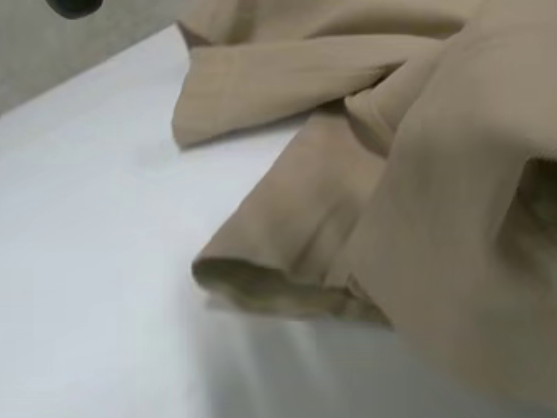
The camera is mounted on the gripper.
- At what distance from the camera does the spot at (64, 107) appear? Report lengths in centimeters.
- Its depth is about 63.9 cm.
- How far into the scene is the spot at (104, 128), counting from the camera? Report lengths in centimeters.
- I'd say 53.5 cm.
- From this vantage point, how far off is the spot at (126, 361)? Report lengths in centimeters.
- The spot at (126, 361) sits about 28.5 cm away.
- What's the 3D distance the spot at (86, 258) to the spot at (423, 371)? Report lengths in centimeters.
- That's roughly 22.2 cm.
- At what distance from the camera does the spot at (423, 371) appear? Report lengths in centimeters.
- Somewhere near 21.6 cm.
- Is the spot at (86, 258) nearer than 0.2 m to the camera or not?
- No.
